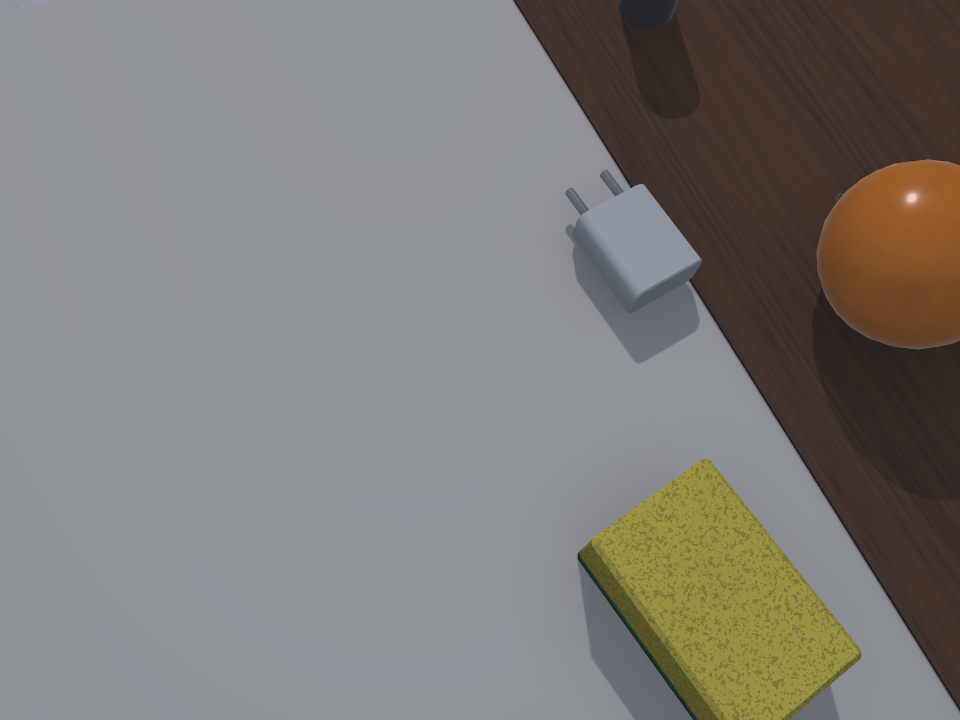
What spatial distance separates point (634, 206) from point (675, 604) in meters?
0.17

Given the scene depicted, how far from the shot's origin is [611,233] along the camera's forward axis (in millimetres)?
381

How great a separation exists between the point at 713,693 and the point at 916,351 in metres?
0.18

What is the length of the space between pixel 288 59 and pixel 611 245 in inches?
7.25

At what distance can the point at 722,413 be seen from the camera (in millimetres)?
379

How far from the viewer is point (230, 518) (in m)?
0.35

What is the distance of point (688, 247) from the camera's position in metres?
0.38

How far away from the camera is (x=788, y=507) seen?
36.6cm

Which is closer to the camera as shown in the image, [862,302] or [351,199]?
[862,302]

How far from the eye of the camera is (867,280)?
347 millimetres

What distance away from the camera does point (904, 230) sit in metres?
0.34

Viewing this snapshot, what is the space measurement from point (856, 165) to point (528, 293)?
0.570 ft

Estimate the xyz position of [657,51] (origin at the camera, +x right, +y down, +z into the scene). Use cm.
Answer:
(8.8, -15.3, 44.4)

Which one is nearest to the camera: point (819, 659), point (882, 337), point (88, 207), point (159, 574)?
point (819, 659)

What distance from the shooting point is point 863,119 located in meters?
0.44

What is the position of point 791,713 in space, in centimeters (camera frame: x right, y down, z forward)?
(10.6, 12.0, 30.5)

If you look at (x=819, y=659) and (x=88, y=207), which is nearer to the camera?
(x=819, y=659)

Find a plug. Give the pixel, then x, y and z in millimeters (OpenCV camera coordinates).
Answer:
[633,244], at (65, -49, 380)
